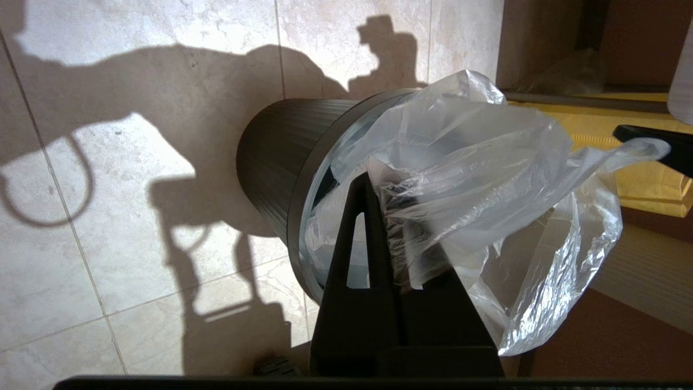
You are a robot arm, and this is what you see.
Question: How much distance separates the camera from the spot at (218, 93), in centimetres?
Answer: Maybe 51.6 centimetres.

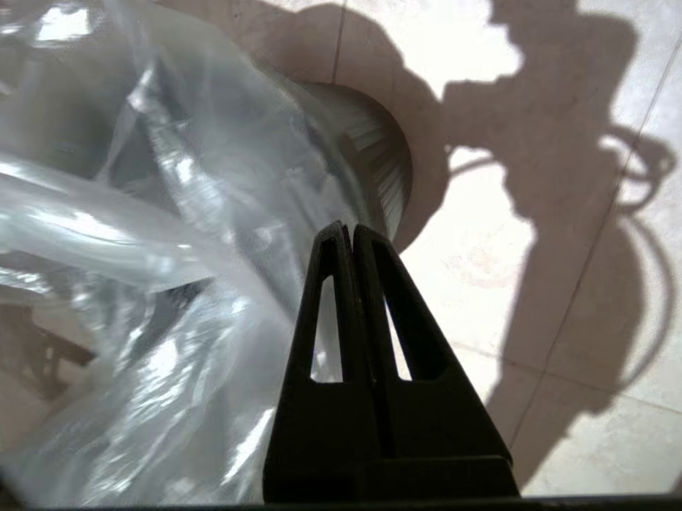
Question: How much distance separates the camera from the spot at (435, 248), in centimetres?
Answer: Maybe 54.0 centimetres.

